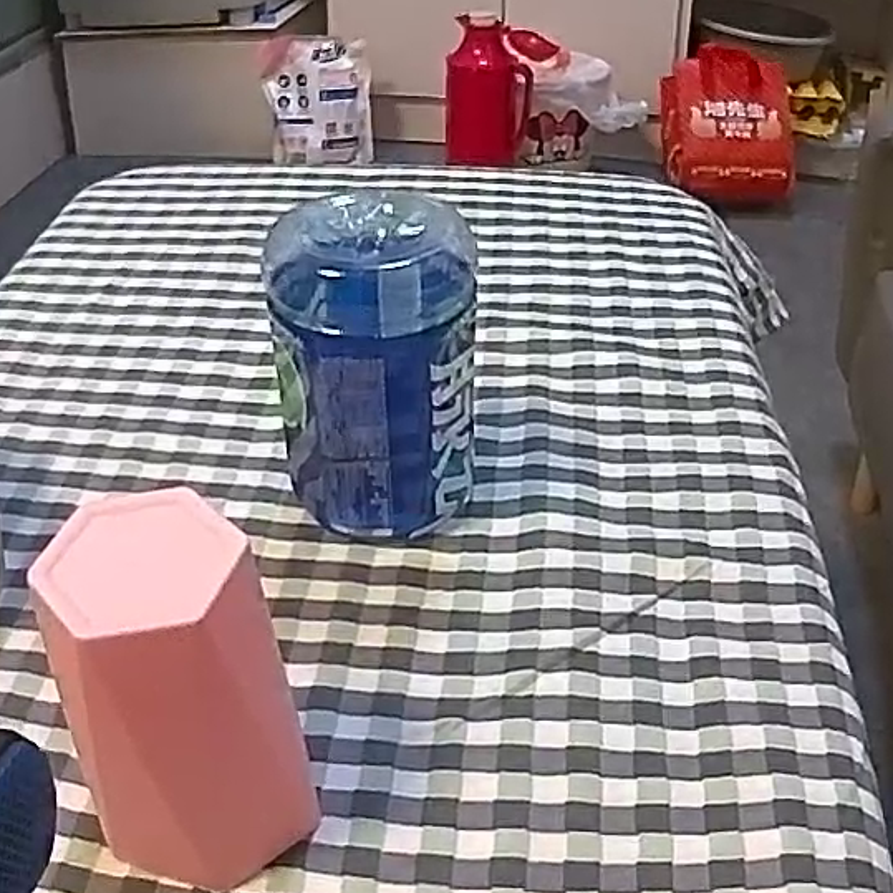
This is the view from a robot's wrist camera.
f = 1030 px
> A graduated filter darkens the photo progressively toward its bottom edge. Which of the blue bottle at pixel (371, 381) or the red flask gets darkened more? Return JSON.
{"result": "the blue bottle"}
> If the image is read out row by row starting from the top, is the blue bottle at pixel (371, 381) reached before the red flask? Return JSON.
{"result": "no"}
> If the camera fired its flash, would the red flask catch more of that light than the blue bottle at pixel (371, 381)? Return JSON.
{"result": "no"}
